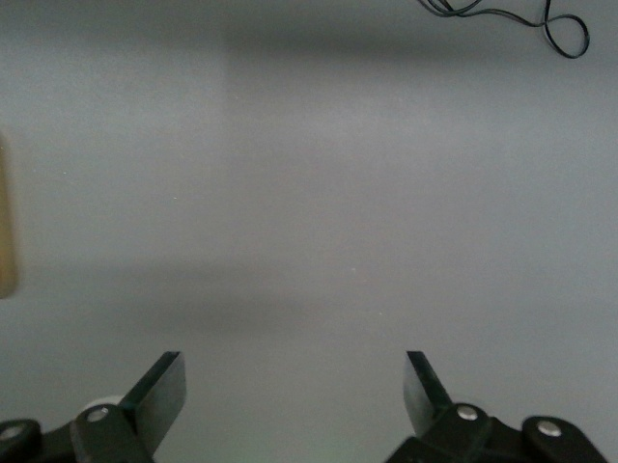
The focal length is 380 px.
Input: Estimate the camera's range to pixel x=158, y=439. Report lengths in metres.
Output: 0.125 m
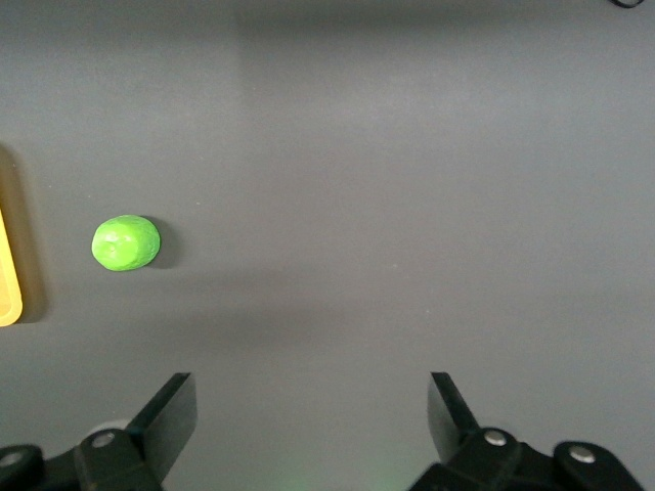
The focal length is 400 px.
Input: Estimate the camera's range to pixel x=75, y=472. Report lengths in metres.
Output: 0.100 m
